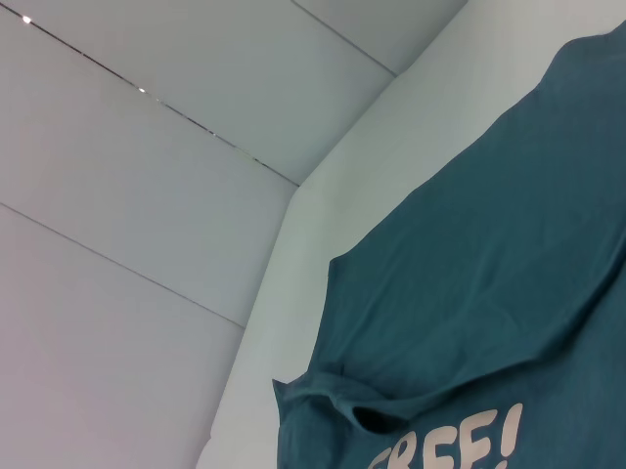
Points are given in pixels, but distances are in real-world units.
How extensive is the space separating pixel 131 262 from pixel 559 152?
78.2cm

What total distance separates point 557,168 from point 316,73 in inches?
27.41

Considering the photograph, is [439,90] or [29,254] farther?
[29,254]

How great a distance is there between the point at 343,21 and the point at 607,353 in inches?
31.90

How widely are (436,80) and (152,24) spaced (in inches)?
21.43

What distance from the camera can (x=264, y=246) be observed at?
1230 mm

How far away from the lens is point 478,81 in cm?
72.3

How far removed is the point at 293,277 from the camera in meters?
1.00

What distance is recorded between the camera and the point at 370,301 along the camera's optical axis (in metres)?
0.67

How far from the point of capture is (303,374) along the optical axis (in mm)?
685

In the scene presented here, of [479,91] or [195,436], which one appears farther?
[195,436]

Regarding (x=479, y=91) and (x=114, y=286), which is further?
(x=114, y=286)

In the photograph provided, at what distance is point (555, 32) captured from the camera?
61.1 cm

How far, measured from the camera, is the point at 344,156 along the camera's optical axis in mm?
1121

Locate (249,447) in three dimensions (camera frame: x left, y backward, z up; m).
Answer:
(0.089, -0.770, -0.273)

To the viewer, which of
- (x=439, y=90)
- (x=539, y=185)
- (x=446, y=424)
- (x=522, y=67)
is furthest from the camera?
(x=439, y=90)

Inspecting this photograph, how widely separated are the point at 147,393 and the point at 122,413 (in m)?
0.05

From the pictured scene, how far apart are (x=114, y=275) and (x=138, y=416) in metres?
0.24

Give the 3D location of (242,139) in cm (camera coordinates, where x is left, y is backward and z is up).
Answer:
(16.3, -125.7, 20.7)

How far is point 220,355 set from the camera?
1.07 m

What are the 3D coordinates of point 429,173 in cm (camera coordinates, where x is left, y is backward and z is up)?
(-13.2, -70.7, 7.6)

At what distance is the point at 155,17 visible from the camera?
107.1 centimetres

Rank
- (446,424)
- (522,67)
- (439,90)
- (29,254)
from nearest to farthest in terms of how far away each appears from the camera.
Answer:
(446,424)
(522,67)
(439,90)
(29,254)
